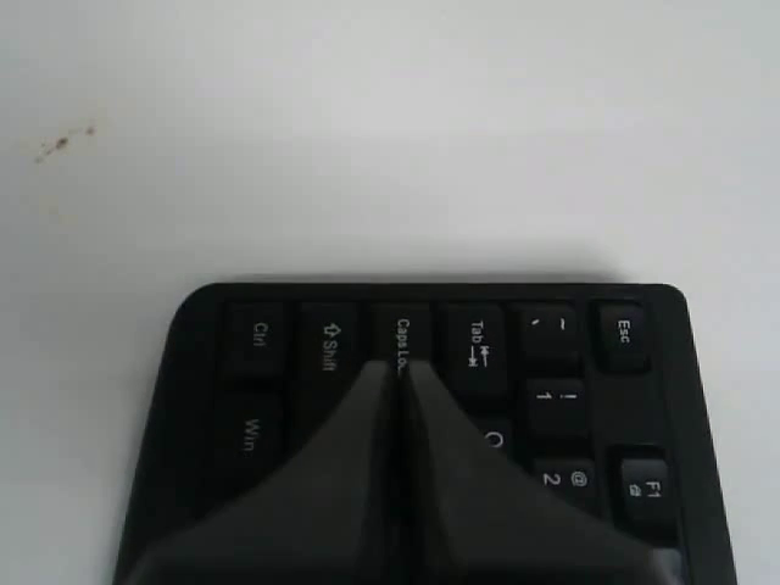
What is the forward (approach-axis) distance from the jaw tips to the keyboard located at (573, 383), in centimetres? 3.0cm
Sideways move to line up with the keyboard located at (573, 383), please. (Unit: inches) 1.8in to the right
